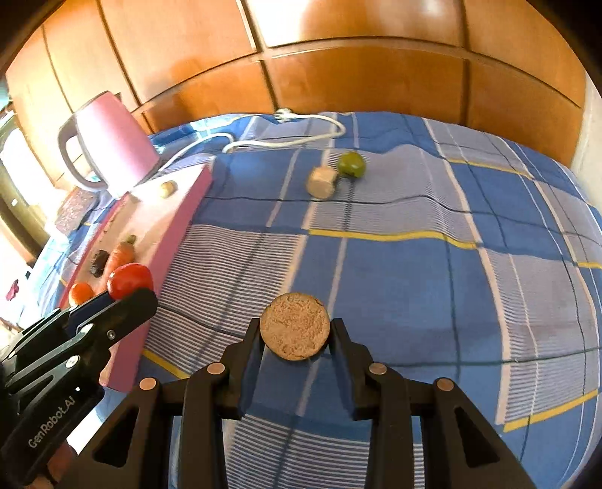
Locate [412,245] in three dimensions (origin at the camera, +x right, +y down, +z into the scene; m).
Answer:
(0.098, -0.014, 0.177)

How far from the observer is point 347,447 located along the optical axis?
3.95 inches

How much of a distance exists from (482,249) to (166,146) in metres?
0.690

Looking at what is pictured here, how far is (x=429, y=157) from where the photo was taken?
0.780 feet

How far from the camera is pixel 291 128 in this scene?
358 mm

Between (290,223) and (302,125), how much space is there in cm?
23.6

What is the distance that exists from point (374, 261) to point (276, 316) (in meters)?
0.104

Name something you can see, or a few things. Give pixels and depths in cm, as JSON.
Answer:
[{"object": "brown round fruit", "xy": [295, 325], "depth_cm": 10.6}]

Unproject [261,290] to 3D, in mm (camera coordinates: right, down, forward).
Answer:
(-28, 23, 184)

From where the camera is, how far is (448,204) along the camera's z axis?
19.7 cm

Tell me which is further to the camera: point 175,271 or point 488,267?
point 175,271

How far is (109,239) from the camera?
282 millimetres

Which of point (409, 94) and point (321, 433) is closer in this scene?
point (321, 433)

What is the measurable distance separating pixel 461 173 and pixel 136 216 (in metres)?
0.481

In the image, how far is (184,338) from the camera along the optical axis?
0.548ft

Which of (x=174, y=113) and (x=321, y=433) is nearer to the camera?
(x=321, y=433)

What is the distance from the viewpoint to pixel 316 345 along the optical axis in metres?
0.100

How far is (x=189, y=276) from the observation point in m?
0.209
